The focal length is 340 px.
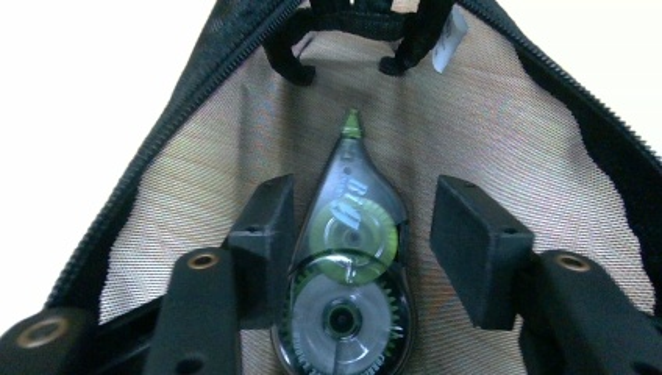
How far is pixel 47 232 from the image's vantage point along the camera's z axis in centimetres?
13.4

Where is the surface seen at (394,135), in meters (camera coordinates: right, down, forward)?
(0.027, -0.022, 0.144)

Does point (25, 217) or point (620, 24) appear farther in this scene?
point (620, 24)

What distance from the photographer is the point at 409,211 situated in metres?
0.135

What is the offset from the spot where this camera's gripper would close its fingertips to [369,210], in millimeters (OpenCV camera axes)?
(4, 1, -4)

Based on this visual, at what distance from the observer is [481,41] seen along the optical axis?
0.156 m

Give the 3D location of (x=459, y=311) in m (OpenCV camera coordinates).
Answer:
(0.049, 0.047, 0.127)

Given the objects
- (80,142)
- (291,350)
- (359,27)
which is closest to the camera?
(291,350)

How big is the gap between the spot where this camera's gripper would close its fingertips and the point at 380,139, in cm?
4.3

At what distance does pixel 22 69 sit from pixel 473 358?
224mm

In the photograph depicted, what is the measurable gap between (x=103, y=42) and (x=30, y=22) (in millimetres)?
37

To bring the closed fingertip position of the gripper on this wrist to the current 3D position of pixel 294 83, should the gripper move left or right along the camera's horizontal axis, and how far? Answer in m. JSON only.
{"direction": "left", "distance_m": 0.025}

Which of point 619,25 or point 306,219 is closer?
point 306,219

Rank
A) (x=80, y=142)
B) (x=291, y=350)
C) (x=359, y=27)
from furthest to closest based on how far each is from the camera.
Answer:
(x=80, y=142)
(x=359, y=27)
(x=291, y=350)

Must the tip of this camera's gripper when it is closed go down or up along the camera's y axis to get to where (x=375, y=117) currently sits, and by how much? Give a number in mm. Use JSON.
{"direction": "up", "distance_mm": 36}

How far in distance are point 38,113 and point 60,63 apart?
2.5cm

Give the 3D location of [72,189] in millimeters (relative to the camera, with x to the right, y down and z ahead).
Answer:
(-106, 1, 138)

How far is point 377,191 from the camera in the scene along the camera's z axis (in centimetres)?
11.3

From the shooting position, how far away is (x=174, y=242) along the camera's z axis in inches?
5.24

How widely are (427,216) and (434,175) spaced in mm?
18

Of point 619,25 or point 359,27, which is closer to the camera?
point 359,27

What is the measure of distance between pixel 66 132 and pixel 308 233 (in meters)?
0.119

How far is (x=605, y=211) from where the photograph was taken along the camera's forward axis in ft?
0.449

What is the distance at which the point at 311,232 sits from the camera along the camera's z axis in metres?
0.108

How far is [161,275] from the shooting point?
0.130 m

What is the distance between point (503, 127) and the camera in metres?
0.145

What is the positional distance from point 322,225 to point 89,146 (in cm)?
10.9
